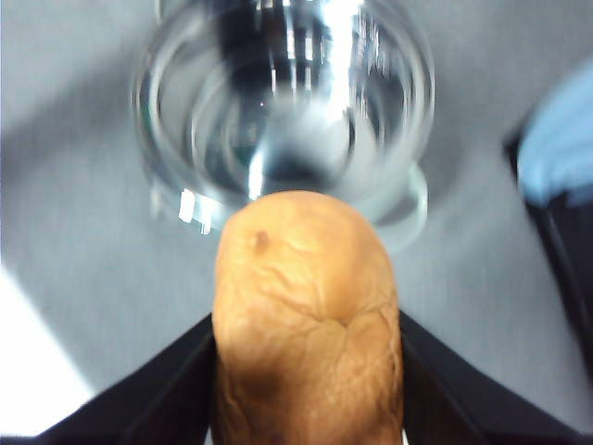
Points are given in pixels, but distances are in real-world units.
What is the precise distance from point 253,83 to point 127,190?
6.85 inches

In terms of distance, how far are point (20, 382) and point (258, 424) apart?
430mm

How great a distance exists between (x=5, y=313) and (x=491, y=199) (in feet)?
1.669

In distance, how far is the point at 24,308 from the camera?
42.3 centimetres

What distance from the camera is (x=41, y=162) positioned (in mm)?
455

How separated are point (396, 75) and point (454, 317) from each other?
0.236 m

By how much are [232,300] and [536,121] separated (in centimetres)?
37.7

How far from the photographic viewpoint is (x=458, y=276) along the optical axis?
1.382ft

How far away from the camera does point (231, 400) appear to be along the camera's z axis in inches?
3.64

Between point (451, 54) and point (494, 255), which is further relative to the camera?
point (451, 54)

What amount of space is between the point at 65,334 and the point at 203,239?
162 millimetres

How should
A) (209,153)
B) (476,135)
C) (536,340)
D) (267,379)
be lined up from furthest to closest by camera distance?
(476,135) → (536,340) → (209,153) → (267,379)

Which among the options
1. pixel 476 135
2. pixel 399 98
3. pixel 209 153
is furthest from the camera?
pixel 476 135

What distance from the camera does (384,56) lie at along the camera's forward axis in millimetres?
354

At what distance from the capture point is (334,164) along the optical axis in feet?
1.291

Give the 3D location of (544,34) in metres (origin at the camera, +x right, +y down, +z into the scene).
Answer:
(0.269, -0.209, 0.471)

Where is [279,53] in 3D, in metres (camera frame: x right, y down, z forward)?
(-0.025, -0.167, 0.419)

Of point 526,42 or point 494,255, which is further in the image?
point 526,42

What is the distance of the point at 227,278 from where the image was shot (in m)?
0.101

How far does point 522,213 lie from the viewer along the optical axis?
433 millimetres

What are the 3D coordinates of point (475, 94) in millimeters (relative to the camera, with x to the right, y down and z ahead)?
(187, -139, 460)

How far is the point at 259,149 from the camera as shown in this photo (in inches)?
16.01

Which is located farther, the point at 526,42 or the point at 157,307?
the point at 526,42
